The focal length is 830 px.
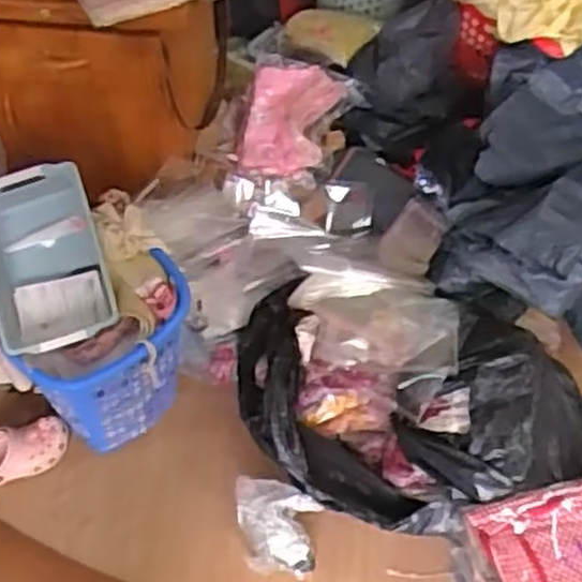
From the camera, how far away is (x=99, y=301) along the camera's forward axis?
1.43 m

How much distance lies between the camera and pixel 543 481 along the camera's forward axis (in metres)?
1.38

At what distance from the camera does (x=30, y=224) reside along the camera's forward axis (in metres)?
1.47

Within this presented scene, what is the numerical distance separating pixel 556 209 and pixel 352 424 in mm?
583

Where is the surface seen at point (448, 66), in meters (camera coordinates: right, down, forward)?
(0.358, -0.510, 1.935)

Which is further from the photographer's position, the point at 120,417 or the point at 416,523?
the point at 120,417

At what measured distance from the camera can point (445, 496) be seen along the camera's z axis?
138.5cm

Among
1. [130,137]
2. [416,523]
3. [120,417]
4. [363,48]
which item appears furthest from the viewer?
[363,48]

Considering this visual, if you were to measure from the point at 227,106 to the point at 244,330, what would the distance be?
578 millimetres

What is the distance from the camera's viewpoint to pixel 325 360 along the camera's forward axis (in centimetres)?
151.8

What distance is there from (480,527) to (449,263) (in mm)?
553

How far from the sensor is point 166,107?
5.465ft

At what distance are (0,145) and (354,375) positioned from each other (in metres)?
1.01

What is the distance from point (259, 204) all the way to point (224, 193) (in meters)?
0.08

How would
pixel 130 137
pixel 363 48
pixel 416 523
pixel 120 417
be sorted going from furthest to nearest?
1. pixel 363 48
2. pixel 130 137
3. pixel 120 417
4. pixel 416 523

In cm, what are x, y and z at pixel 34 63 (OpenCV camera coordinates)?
(-47.9, -42.3, 153.9)

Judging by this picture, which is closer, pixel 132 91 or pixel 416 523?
pixel 416 523

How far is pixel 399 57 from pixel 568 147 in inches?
16.68

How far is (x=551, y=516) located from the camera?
133.8cm

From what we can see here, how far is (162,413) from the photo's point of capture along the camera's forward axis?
1.68 meters

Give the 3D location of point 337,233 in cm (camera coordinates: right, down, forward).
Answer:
(10.2, -12.9, 186.6)

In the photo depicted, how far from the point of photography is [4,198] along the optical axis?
1.43 m

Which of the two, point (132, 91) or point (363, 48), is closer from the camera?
point (132, 91)
